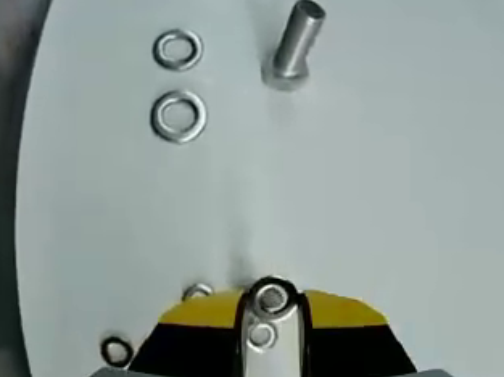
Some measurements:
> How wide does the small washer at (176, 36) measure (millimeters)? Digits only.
35
